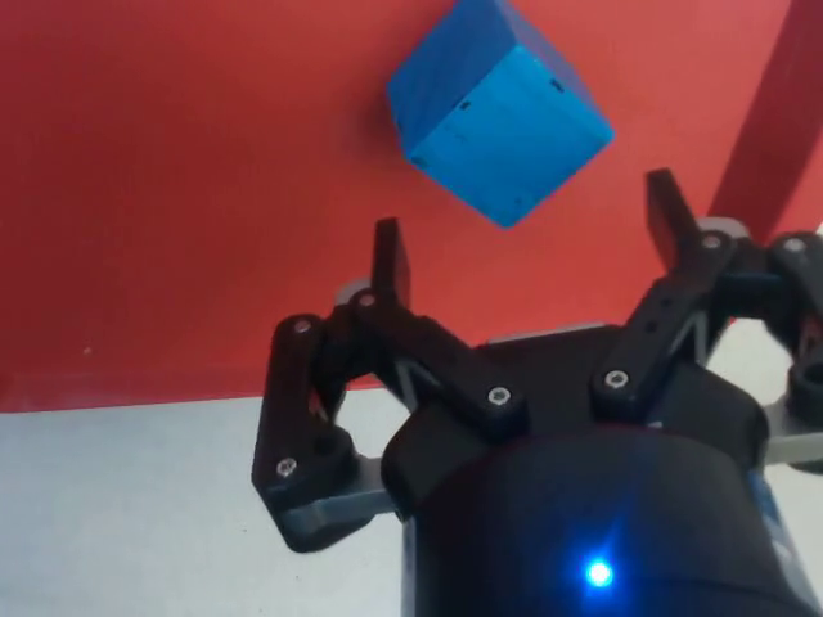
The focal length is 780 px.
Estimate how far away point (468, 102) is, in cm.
24.0
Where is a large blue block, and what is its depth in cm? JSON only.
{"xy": [498, 113], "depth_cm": 24.4}
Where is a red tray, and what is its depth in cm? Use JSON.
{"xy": [154, 194], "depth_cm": 30.7}
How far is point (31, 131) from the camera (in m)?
0.28
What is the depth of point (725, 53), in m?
0.30
